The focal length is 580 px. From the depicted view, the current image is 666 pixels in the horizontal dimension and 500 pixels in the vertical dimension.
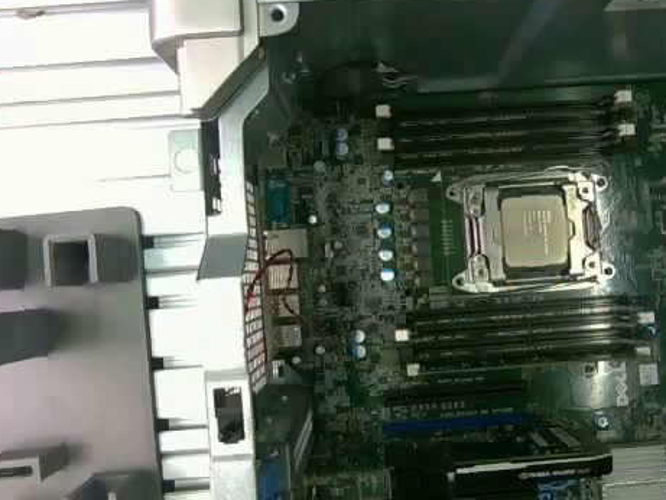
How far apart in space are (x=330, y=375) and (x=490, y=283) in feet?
0.37

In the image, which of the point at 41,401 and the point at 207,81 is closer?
the point at 207,81

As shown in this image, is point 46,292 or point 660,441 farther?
point 46,292

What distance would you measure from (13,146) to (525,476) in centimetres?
37.4

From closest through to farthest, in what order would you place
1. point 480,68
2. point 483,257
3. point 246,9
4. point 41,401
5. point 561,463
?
point 246,9
point 561,463
point 480,68
point 483,257
point 41,401

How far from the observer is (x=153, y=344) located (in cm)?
38.1

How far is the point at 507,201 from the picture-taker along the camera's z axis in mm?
344

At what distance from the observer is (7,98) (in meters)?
0.40

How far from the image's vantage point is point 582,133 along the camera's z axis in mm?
348

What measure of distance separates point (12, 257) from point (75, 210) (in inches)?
1.86

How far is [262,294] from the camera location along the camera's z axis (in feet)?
1.06

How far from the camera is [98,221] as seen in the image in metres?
0.38

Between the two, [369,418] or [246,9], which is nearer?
[246,9]

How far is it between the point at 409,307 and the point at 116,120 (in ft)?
0.75

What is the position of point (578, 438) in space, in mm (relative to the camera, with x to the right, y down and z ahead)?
(133, 103, 299)

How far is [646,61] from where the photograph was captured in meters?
0.32

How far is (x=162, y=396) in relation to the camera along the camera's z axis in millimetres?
379

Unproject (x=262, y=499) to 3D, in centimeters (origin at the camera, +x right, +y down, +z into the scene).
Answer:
(-2.8, 9.9, 22.8)

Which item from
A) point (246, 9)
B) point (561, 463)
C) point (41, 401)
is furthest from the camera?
point (41, 401)

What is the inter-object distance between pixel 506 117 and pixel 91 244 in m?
0.26

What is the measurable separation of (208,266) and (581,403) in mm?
255

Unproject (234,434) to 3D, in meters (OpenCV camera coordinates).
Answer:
(-0.035, 0.066, 0.207)

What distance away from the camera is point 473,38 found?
0.27 m
